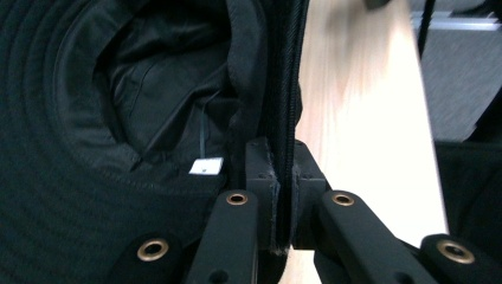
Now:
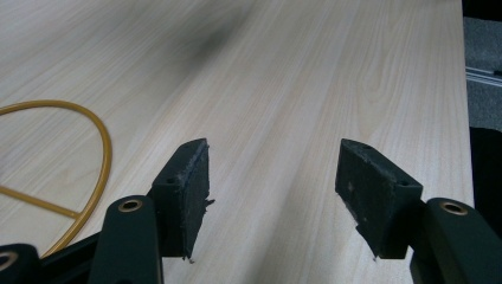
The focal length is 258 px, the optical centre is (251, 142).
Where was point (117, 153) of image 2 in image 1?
out of view
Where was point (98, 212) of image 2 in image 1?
out of view
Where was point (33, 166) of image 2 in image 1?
out of view
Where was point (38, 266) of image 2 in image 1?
on the gripper
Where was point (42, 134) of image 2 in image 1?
out of view
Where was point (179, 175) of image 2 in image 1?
on the gripper
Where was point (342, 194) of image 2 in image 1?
on the gripper
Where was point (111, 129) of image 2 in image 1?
out of view
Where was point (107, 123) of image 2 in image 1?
out of view
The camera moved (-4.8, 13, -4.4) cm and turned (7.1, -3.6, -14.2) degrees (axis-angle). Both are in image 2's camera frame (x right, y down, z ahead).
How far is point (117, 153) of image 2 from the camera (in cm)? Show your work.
In image 1: out of view, so can't triangulate
Depth by eye: about 19.1 cm
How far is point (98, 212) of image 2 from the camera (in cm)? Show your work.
In image 1: out of view, so can't triangulate
Depth by eye: about 16.5 cm
